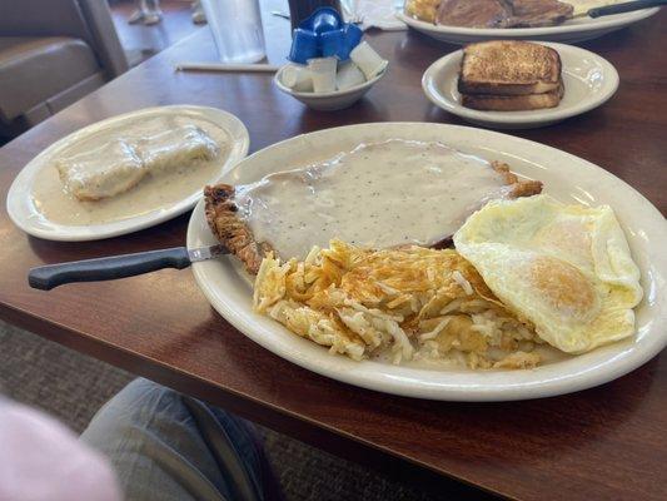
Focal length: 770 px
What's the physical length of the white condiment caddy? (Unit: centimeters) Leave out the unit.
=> 9.9
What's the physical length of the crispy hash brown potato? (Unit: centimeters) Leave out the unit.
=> 17.2
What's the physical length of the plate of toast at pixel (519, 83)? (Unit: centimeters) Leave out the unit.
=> 16.3
